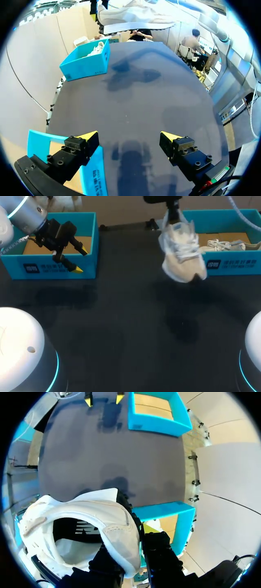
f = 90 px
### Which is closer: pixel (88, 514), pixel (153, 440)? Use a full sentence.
Between pixel (153, 440) and pixel (88, 514), the nearer to the camera turns out to be pixel (88, 514).

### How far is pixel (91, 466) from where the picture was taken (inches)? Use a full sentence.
The distance from the camera to pixel (91, 466) is 14.1 in.

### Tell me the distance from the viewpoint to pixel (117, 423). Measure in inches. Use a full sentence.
The distance between the camera and pixel (117, 423) comes out to 13.1 in.

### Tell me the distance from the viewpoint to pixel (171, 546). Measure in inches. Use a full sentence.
As far as I can tell, pixel (171, 546) is 20.8 in from the camera.

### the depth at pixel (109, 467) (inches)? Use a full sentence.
The camera sees pixel (109, 467) at a depth of 14.8 in.

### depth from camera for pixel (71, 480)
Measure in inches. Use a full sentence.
The distance from the camera to pixel (71, 480) is 13.6 in.

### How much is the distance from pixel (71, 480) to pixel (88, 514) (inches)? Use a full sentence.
The Euclidean distance from pixel (71, 480) to pixel (88, 514) measures 15.8 in.

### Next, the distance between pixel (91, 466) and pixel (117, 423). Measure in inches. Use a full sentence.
As the crow flies, pixel (91, 466) to pixel (117, 423) is 10.3 in.

